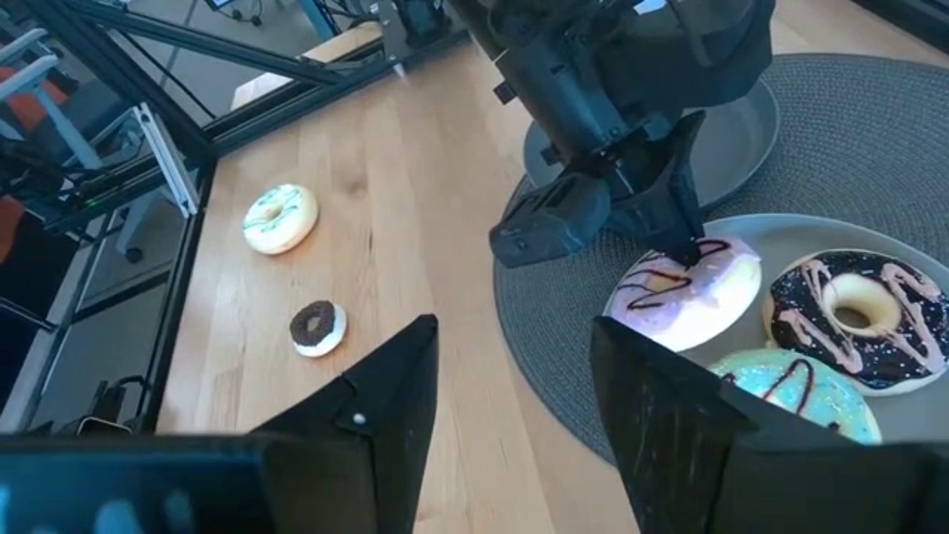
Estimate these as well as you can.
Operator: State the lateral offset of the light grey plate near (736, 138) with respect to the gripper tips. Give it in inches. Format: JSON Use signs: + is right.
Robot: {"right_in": 7.6}
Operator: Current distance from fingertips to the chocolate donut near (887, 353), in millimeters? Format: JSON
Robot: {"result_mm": 228}
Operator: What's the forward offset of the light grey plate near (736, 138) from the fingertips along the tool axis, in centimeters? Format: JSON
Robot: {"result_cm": 28.9}
